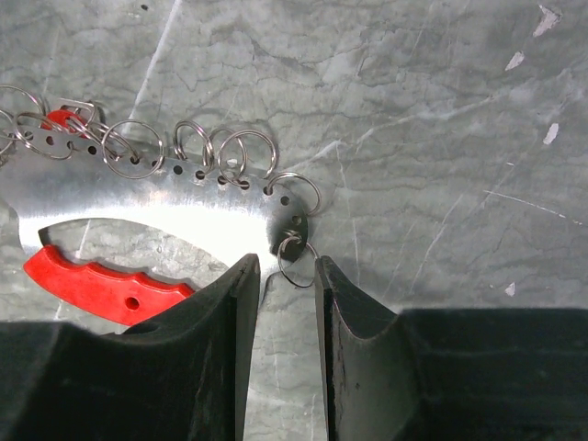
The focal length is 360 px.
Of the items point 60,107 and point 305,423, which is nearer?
point 60,107

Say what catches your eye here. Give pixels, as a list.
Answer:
- small wire split ring (296, 260)

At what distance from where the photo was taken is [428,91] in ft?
0.463

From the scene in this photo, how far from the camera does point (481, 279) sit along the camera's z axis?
0.158 m

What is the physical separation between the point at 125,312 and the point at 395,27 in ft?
0.578

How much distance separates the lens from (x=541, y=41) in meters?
0.132

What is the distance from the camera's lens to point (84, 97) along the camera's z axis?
0.518ft

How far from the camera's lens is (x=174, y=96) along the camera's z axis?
153 mm

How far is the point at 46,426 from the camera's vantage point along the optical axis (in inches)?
1.21

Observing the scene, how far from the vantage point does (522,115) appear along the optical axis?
139 mm

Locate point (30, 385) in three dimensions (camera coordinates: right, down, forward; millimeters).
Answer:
(-23, 14, 31)

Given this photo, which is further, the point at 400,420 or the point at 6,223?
the point at 6,223

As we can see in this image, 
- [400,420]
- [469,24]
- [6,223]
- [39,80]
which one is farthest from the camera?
[6,223]

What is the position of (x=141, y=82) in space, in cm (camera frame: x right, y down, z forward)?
(-6.8, -5.8, 15.3)

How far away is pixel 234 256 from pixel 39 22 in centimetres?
13.0

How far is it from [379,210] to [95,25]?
0.469 feet

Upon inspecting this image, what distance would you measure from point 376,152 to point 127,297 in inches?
5.34

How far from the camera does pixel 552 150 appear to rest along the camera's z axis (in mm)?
141
